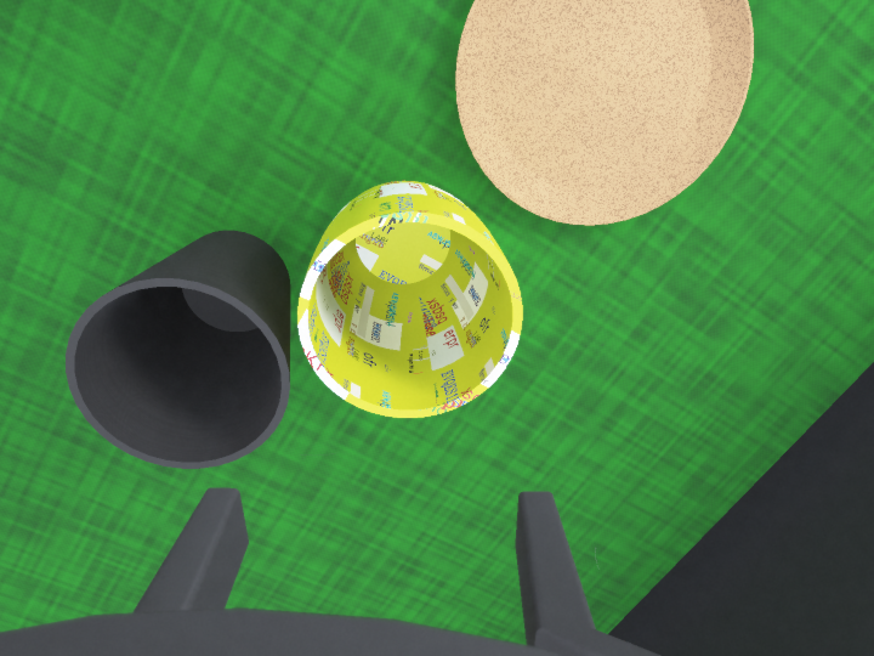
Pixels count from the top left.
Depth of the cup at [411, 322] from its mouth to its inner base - 9.7 centimetres
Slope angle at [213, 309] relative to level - 0°
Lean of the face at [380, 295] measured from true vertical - 17°
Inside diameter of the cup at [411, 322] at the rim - 7.1 centimetres
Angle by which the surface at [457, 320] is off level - 82°
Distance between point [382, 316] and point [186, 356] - 9.0 centimetres
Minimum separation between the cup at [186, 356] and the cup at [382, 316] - 0.8 centimetres
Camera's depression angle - 65°
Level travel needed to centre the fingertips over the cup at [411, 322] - 3.0 centimetres
